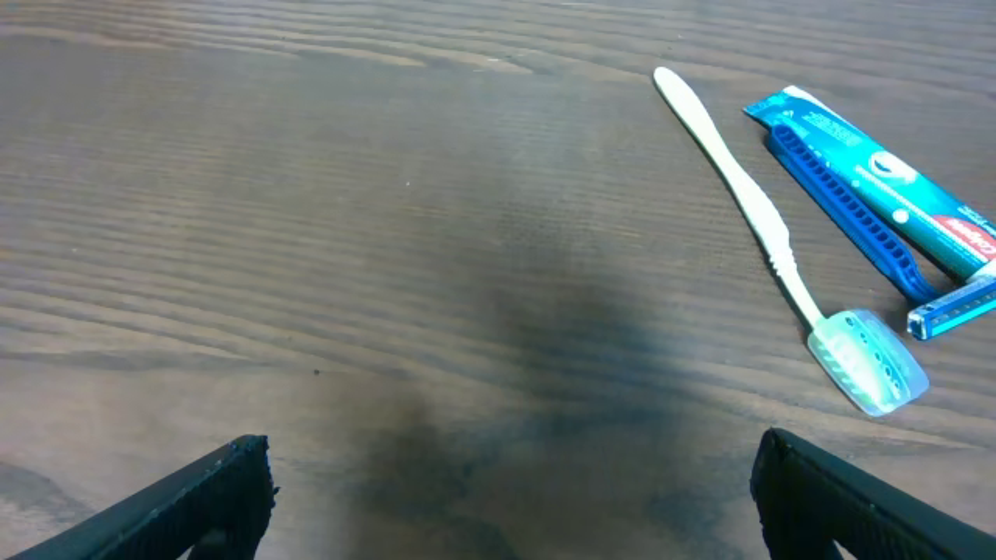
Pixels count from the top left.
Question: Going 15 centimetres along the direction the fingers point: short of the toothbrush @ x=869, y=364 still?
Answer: no

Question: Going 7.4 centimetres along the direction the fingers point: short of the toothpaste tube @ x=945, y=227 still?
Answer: yes

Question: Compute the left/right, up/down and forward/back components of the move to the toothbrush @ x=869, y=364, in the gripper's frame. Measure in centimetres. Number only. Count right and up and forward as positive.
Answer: [13.1, -3.3, 7.6]

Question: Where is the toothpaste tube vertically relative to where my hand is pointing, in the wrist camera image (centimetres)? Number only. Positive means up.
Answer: 0.3

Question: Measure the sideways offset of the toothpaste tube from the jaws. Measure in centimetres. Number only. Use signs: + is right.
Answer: 17.9

